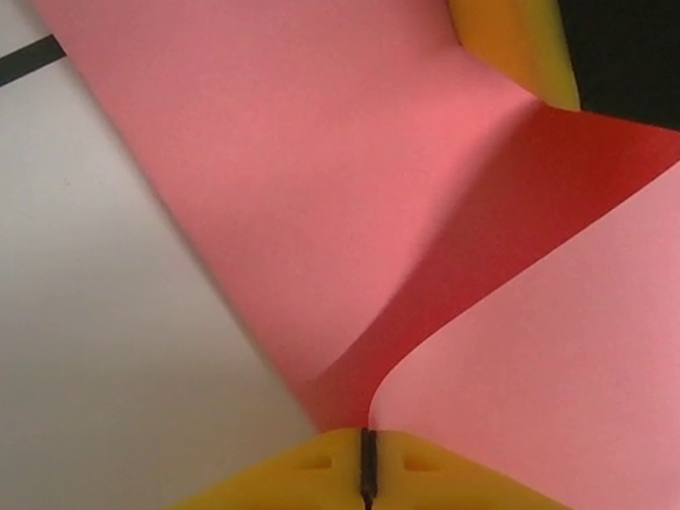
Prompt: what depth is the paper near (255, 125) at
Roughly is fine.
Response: 4 inches

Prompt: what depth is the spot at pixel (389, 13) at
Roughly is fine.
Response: 4 inches

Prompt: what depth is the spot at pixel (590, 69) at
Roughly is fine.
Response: 3 inches

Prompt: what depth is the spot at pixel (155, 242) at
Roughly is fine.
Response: 4 inches

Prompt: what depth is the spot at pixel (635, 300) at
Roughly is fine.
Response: 4 inches

